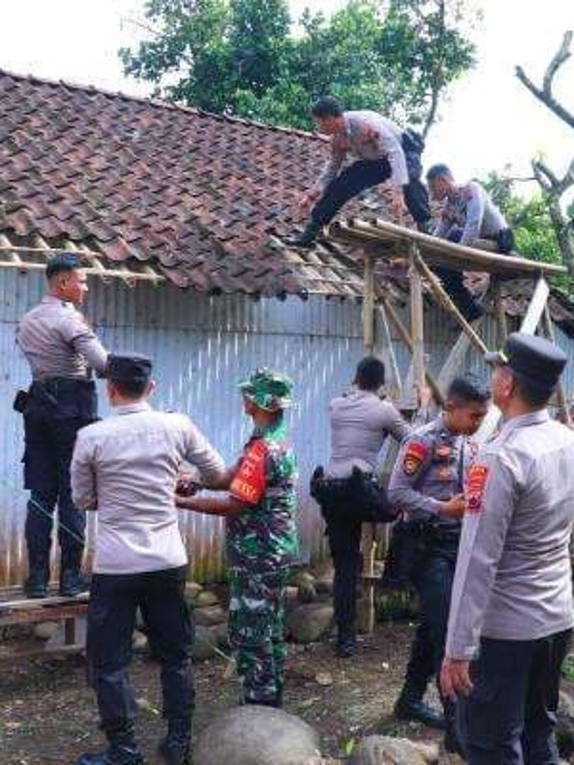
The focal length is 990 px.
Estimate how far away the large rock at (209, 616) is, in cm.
769.7
